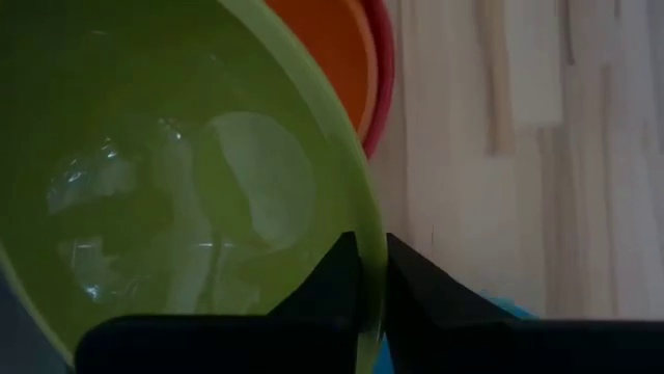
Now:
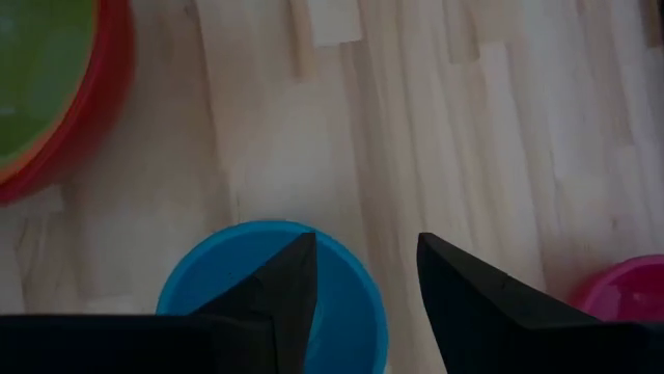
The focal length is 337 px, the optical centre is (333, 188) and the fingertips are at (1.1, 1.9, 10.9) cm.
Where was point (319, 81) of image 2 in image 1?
[514, 160]
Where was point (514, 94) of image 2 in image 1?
out of view
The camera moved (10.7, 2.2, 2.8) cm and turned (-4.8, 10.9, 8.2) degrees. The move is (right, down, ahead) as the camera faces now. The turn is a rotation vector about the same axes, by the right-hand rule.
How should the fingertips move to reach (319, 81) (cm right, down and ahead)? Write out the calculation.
In image 1: (514, 160)
Lens distortion: small
With the camera's turn undone = (514, 160) rotated by (4.8, -10.9, -8.2) degrees = (433, 115)
Parallax in x = 433 - 319 = 114 px
Pixels from centre = 433 - 333 = 100 px
Depth = (focal length × move right - pixels from centre × move ahead) / parallax = (337 × 10.7 - 100 × 2.8) / 114 = (3605.9 - 280) / 114 = 3325.9 / 114 = 29.2 cm
Right of the camera = (x - centre x) × depth / focal length = (319 - 333) × 29.2 / 337 = -1.2 cm
Down from the camera = (y - centre y) × depth / focal length = (81 - 188) × 29.2 / 337 = -9.3 cm
From the fingertips = (right, down, depth) - fingertips = (-1.2, -9.3, 29.2) - (1.1, 1.9, 10.9) = (-2.3, -11.2, 18.3) cm
Between the fingers? no
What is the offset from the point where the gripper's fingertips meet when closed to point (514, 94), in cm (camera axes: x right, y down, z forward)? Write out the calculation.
In image 1: out of view, so can't triangulate
Estimated depth ≈ 28.6 cm
Right of the camera ≈ 15.5 cm
Down from the camera ≈ -8.1 cm
From the fingertips = (right, down, depth) - fingertips = (15.5, -8.1, 28.6) - (1.1, 1.9, 10.9) = (14.4, -10.0, 17.7) cm
Between the fingers? no
